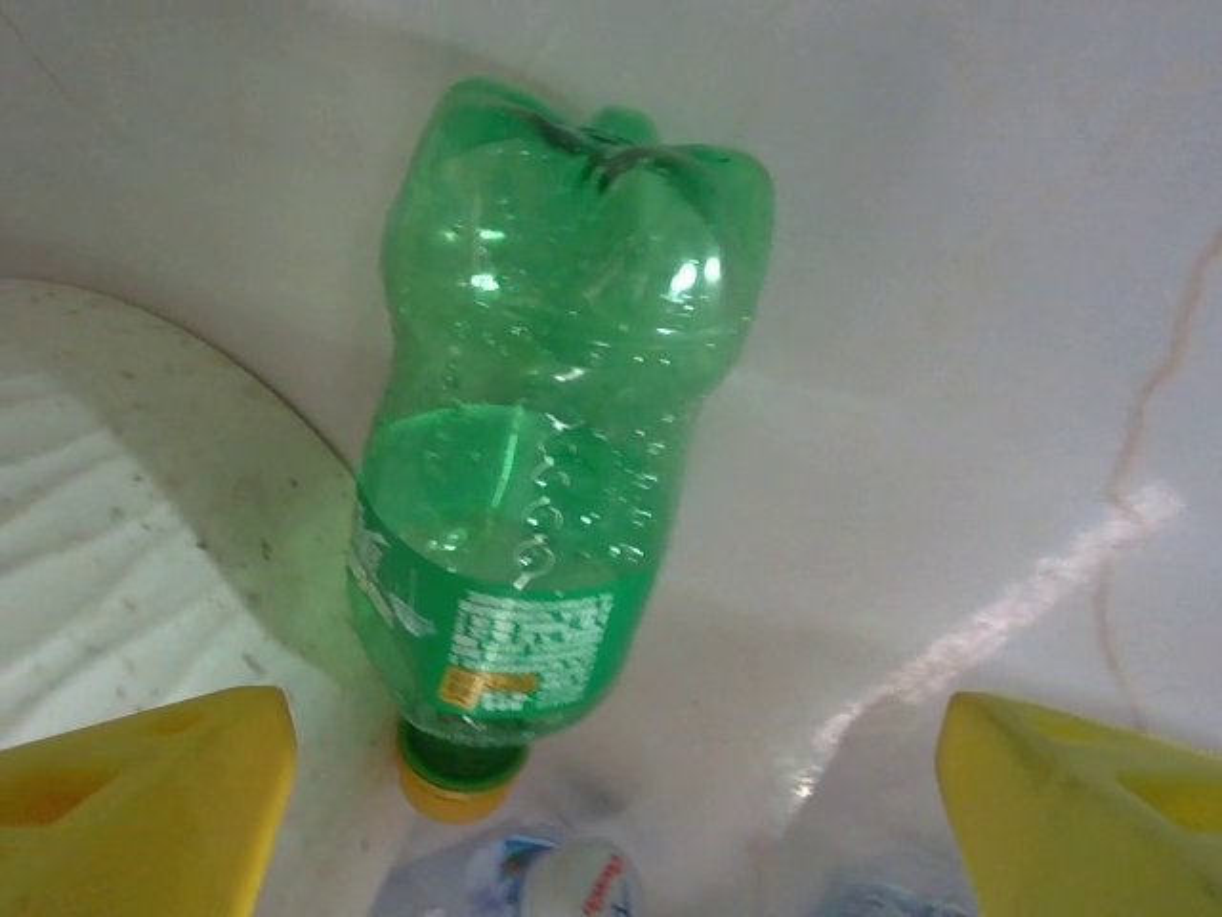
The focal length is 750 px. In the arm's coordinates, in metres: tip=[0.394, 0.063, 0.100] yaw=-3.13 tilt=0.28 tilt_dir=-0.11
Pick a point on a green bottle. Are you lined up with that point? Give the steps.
Green bottle: at (533, 478)
Where the gripper would land: (722, 459)
Error right in the picture ≈ -0.024 m
Error up in the picture ≈ 0.017 m, ignoring height (the point only appears below the landing spot because of the viewpoint)
Picture right, in the arm's axes = (cos(yaw), sin(yaw)) = (cos(-3.13), sin(-3.13)) = (-1.000, -0.012)
Picture up, in the arm's axes = (-sin(yaw), cos(yaw)) = (0.012, -1.000)
Move = error right × picture right + error up × picture up = -0.024 × (-1.000, -0.012) + 0.017 × (0.012, -1.000) = (0.024, -0.017) m
New position = tip + move = (0.394, 0.063) + (0.024, -0.017) = (0.418, 0.046) m
Distance to move = √(0.024² + (-0.017)²) = 0.029 m
Lined up (within 0.02 m)? 0.029 ≥ 0.02, so no
